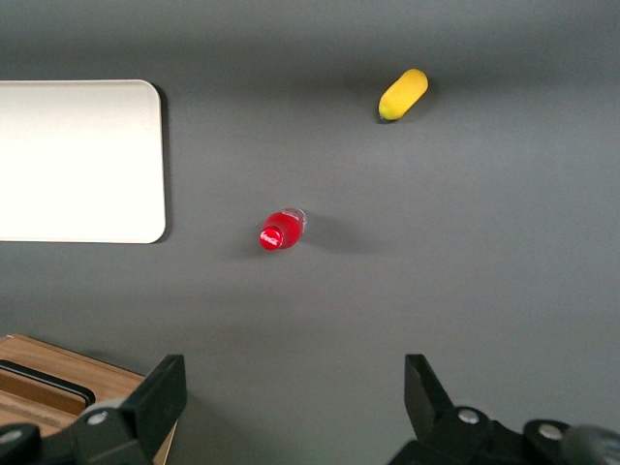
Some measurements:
(1) How far is the surface at (559,147) from me, looking through this camera in cm?
Solution: Estimated at 58.7 centimetres.
(2) Depth of the surface at (602,83) from the viewer in cm?
Solution: About 57.2 centimetres.
(3) what is distance of the surface at (213,269) to the camera
[cm]
Solution: It's about 64.2 centimetres away.
